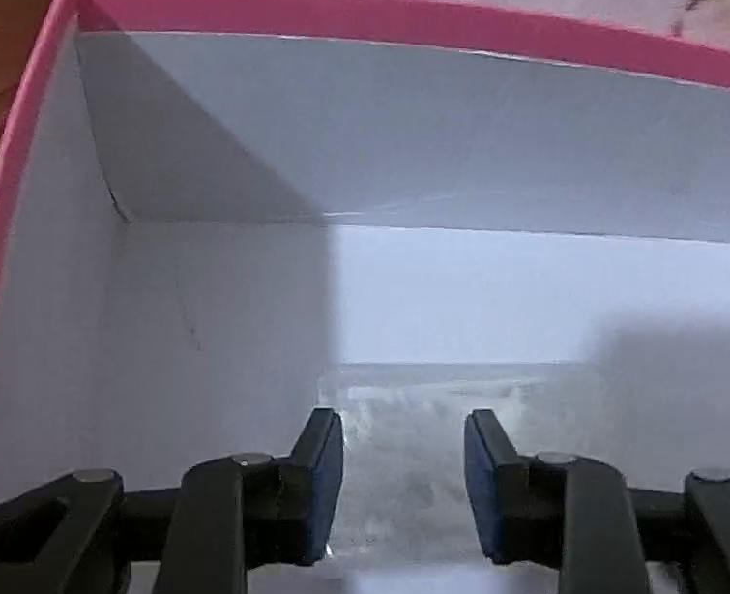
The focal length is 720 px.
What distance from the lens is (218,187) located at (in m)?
0.228

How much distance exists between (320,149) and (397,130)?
0.024 m

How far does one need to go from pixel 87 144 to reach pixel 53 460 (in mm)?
88

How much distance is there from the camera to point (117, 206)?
23.3 cm

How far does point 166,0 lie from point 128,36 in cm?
1.6

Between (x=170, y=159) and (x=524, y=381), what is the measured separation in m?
0.139

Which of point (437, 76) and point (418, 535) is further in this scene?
point (418, 535)

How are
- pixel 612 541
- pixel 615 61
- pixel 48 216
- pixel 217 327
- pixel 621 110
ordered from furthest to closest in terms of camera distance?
pixel 217 327 → pixel 621 110 → pixel 615 61 → pixel 48 216 → pixel 612 541

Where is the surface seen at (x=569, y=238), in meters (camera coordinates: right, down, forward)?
(0.079, -0.022, 0.272)

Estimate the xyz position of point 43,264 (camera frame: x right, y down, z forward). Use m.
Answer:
(-0.073, -0.007, 0.152)

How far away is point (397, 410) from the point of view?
233 millimetres

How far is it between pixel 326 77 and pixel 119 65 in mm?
55

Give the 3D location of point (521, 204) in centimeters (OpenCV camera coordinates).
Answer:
(5.5, -3.3, 25.0)

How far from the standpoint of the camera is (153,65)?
0.570ft

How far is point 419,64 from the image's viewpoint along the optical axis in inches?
7.15

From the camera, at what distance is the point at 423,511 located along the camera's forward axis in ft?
0.722

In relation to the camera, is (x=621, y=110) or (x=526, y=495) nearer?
(x=526, y=495)

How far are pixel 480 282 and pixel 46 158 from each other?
0.522ft

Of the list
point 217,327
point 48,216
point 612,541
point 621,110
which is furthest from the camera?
point 217,327

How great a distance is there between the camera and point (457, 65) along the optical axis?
18.2cm

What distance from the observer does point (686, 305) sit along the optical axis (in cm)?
27.0

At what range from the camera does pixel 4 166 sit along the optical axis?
4.97 inches

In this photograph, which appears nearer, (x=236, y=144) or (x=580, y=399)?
(x=236, y=144)
